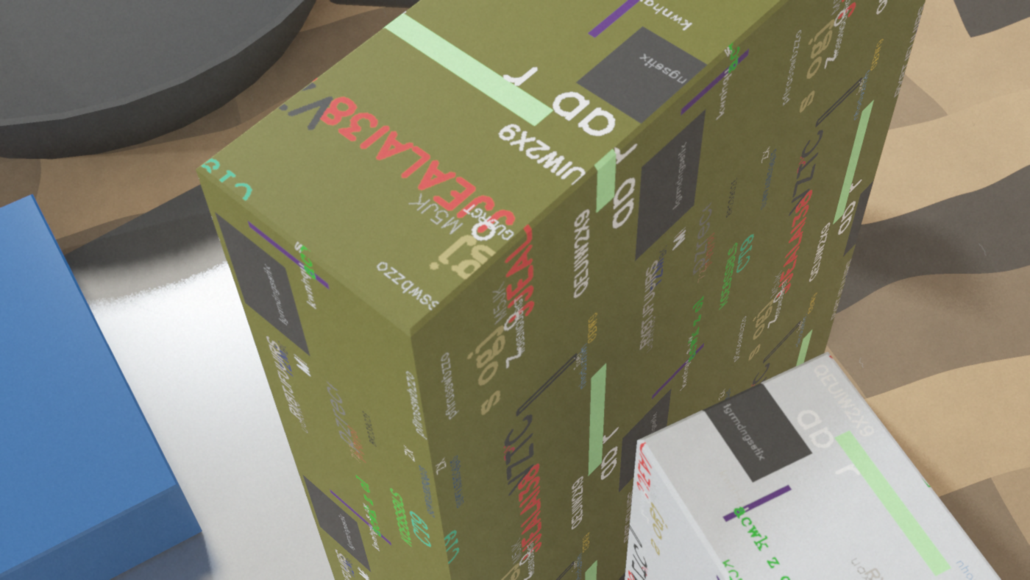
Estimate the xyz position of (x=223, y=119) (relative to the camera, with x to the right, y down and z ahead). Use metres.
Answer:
(-0.111, -0.065, 0.522)

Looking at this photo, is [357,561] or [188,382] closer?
[357,561]

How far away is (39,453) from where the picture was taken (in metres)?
0.404

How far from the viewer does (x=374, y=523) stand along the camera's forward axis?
0.311 meters

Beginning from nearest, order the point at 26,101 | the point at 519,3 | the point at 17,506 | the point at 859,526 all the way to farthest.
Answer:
the point at 859,526 < the point at 519,3 < the point at 17,506 < the point at 26,101

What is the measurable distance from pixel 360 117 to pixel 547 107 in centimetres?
3.3

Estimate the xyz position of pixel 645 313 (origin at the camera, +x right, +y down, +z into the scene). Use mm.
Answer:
(28, 5, 296)

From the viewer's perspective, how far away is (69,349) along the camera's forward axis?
0.424m

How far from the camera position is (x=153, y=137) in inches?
20.28

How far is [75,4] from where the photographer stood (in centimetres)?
55.5

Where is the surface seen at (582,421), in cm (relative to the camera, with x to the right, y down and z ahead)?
(1.5, 2.9, 30.4)

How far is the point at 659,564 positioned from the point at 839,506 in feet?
0.136

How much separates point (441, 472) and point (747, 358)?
0.479 ft

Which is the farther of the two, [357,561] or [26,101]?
[26,101]

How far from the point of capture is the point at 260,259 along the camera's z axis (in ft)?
0.809

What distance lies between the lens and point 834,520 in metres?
0.227

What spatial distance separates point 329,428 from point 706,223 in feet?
0.299

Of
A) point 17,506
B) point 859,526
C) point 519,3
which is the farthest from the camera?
point 17,506

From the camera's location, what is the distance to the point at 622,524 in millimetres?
377

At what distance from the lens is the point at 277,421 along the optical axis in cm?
44.4

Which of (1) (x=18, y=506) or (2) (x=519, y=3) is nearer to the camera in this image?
(2) (x=519, y=3)

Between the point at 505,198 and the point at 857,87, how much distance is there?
125 mm

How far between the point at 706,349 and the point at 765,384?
0.103m
